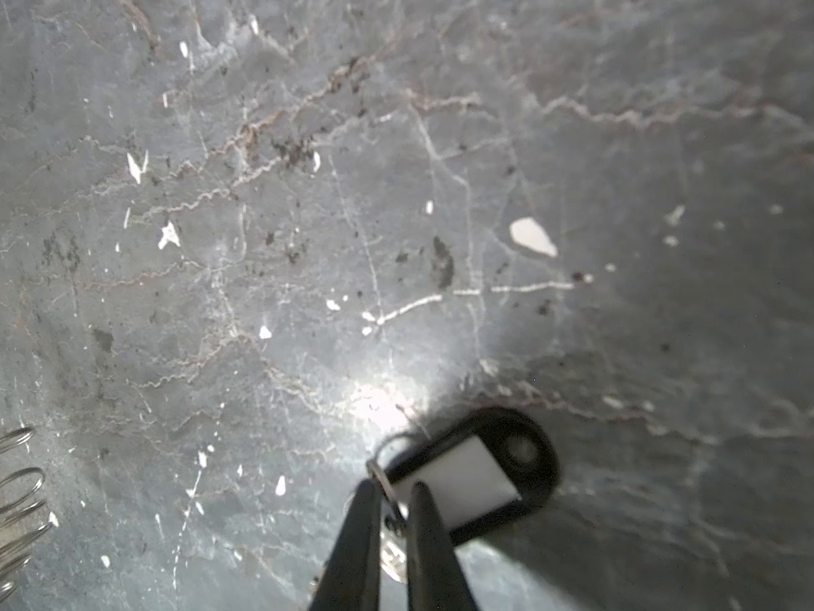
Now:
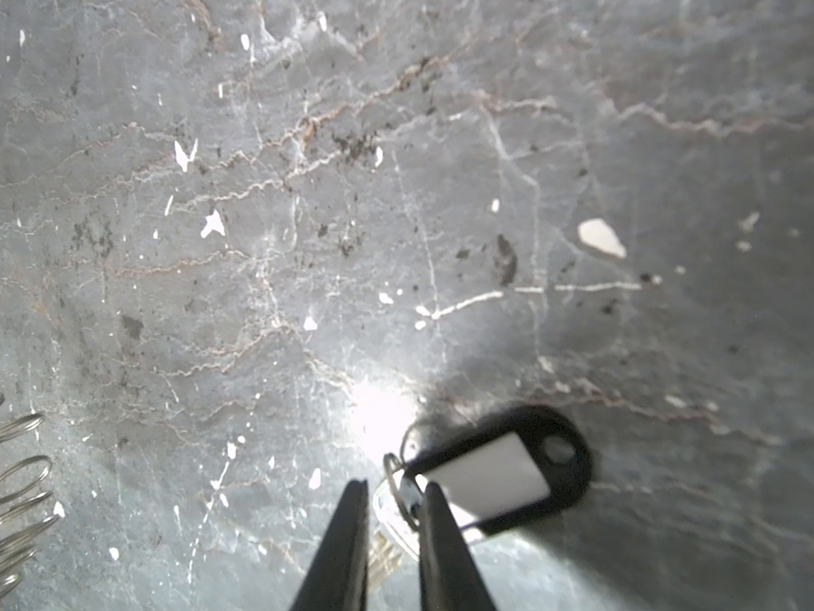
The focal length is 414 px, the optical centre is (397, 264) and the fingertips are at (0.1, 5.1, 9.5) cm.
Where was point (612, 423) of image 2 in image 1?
[554, 426]
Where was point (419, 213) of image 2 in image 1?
[358, 218]
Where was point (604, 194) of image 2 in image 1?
[532, 191]
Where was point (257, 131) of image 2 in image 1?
[202, 140]
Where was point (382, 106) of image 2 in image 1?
[316, 109]
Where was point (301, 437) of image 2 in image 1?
[265, 445]
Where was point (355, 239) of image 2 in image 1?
[300, 246]
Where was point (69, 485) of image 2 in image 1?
[60, 495]
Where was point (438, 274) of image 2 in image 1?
[380, 279]
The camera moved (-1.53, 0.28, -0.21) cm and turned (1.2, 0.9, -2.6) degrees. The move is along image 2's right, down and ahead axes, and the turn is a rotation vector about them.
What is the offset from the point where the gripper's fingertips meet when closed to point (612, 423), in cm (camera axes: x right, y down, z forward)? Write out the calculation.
Match in image 1: (554, 426)
Lens distortion: small
Corrected for the turn = (554, 426) rotated by (-1.2, -0.9, 2.6) degrees = (540, 442)
Shift in x = 540 - 612 = -72 px
Pixels from centre = 540 - 397 = 143 px
Depth = (focal length * move right - pixels from centre * move ahead) / shift = (414 * (-1.53) - 143 * (-0.21)) / (-72) = (-633.42 - (-30.03)) / (-72) = -603.39 / (-72) = 8.4 cm
Right of the camera: about 4.4 cm
Down from the camera: about 3.0 cm
From the fingertips = (right, down, depth) - fingertips = (4.4, 3.0, 8.4) - (0.1, 5.1, 9.5) = (4.3, -2.1, -1.1) cm
Between the fingers? no
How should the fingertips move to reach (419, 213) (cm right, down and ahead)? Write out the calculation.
Match in image 1: (358, 218)
Lens distortion: small
Corrected for the turn = (358, 218) rotated by (-1.2, -0.9, 2.6) degrees = (353, 225)
Shift in x = 353 - 419 = -66 px
Pixels from centre = 353 - 397 = -44 px
Depth = (focal length * move right - pixels from centre * move ahead) / shift = (414 * (-1.53) - (-44) * (-0.21)) / (-66) = (-633.42 - 9.24) / (-66) = -642.66 / (-66) = 9.7 cm
Right of the camera = (x - centre x) * depth / focal length = (419 - 397) * 9.7 / 414 = 0.5 cm
Down from the camera = (y - centre y) * depth / focal length = (213 - 264) * 9.7 / 414 = -1.2 cm
From the fingertips = (right, down, depth) - fingertips = (0.5, -1.2, 9.7) - (0.1, 5.1, 9.5) = (0.4, -6.3, 0.2) cm
Between the fingers? no
